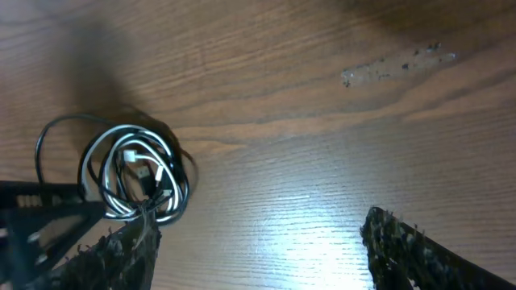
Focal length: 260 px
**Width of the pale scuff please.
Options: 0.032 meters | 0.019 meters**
0.019 meters

